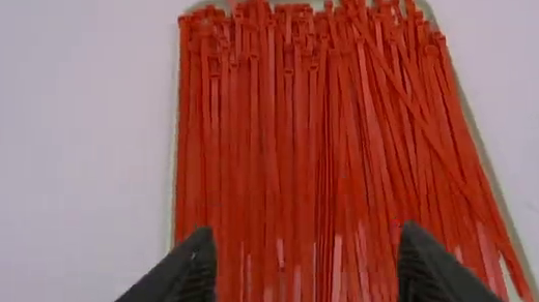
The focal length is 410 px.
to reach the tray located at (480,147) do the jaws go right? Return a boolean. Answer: true
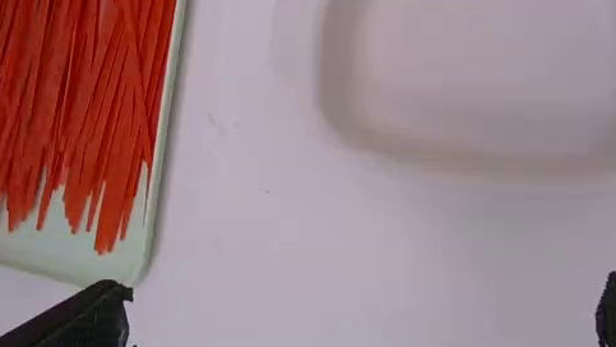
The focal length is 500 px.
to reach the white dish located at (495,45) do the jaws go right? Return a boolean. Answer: true
